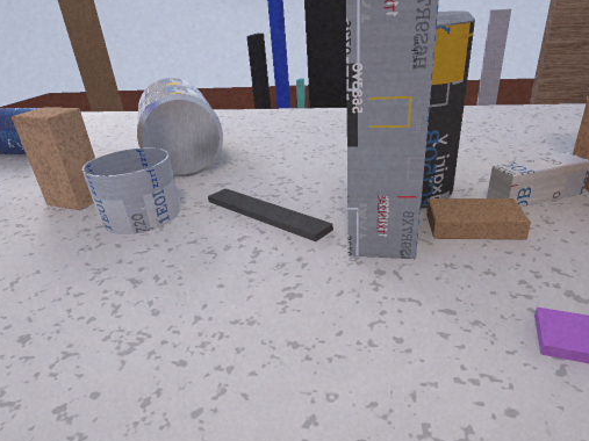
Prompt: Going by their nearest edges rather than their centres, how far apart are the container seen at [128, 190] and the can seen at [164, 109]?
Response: 4 centimeters.

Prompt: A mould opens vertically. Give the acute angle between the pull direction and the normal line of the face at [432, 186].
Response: 90°.

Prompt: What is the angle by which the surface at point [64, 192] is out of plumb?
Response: 0°.

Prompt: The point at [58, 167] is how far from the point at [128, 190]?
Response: 9 centimeters.

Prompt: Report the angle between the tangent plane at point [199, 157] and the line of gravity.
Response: 0°.

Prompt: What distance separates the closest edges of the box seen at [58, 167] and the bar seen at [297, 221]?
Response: 10 centimeters.

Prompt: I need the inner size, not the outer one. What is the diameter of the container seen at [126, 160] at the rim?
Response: 6 centimeters.

